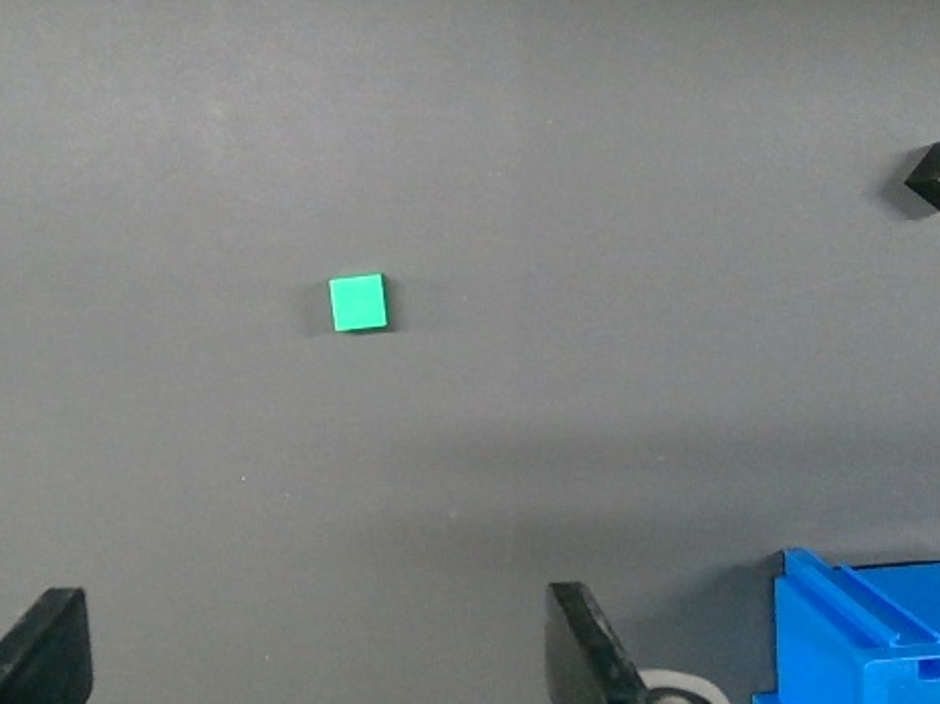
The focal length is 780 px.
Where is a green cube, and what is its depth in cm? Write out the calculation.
Position in the image: (356, 293)
Edge pixels: (330, 305), (385, 300)
Apparent size = √((385 − 330)² + (305 − 300)²) = 55 px
Actual size ≈ 3.8 cm
Distance from the camera = focal length × actual size ÷ apparent size = 780 × 3.8 ÷ 55 = 53.9 cm
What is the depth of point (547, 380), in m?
0.570
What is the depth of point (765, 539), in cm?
58.1
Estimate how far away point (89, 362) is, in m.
0.578
